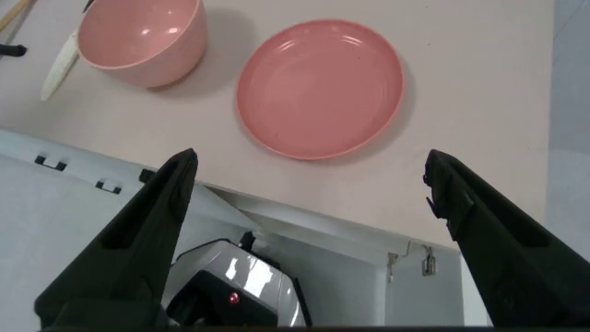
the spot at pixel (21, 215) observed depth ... 132.9 cm
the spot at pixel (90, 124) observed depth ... 36.9 cm
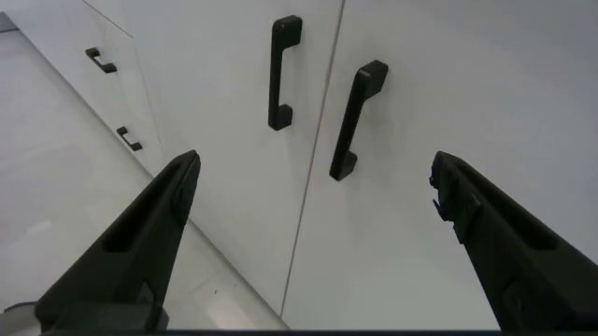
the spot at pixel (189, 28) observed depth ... 35.2 cm
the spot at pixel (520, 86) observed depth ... 14.7 cm
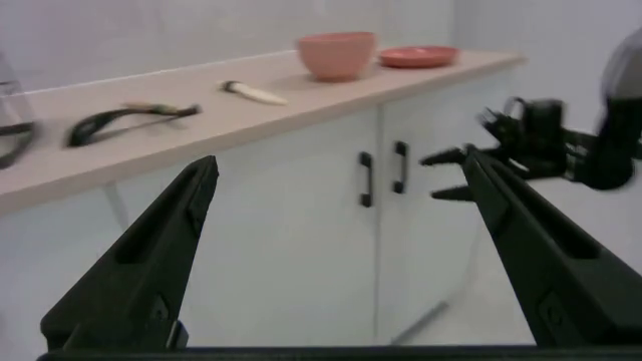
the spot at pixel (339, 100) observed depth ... 49.3 cm
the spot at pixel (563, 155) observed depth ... 44.4 cm
